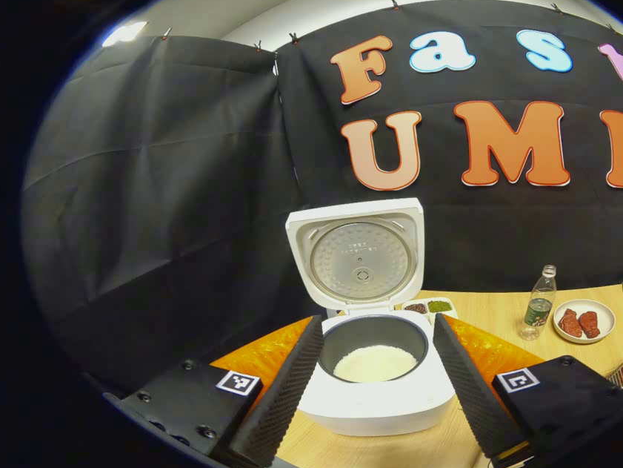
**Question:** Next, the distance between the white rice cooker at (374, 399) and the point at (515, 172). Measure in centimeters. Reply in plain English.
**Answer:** Straight-line distance, the white rice cooker at (374, 399) to the point at (515, 172): 68.1 cm.

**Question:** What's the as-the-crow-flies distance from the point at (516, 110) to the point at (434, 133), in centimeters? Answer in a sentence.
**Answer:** The segment joining the point at (516, 110) and the point at (434, 133) has a length of 27.8 cm.

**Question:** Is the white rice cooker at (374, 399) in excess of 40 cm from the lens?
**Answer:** no

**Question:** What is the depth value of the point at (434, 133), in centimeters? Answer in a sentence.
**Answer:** The point at (434, 133) sits 59.1 cm from the camera.

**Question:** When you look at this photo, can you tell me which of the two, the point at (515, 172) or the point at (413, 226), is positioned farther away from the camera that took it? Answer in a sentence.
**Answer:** Between the point at (515, 172) and the point at (413, 226), the greater distance from the camera belongs to the point at (515, 172).

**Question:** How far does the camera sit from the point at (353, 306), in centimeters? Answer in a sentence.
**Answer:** The point at (353, 306) is at a depth of 48.1 cm.

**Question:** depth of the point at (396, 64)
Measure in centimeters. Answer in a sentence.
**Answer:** Along the camera's viewing axis, the point at (396, 64) is 58.5 cm out.

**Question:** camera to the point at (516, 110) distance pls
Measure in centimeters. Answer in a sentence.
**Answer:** The z-distance from the camera to the point at (516, 110) is 36.9 cm.

